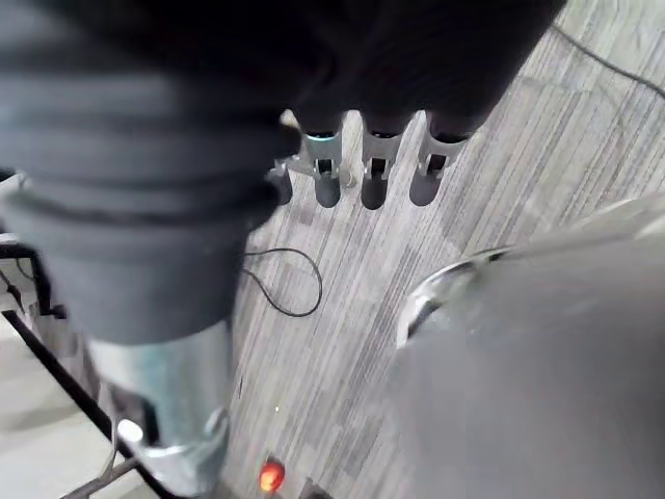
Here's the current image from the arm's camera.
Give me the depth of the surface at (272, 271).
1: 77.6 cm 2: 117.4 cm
1: 77.6 cm
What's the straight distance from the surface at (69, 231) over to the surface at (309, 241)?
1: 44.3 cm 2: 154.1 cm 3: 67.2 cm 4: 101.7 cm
3: 67.2 cm
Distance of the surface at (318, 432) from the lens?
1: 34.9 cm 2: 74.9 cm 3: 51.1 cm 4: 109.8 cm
2: 74.9 cm
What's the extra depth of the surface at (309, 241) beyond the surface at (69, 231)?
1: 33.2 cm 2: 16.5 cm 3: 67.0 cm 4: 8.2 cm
3: 67.0 cm
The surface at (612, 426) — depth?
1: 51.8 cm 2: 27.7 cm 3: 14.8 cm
3: 14.8 cm
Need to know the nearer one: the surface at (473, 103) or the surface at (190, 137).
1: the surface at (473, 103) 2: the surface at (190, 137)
2: the surface at (190, 137)
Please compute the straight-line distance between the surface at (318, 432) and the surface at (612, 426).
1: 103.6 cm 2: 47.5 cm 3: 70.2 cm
3: 70.2 cm
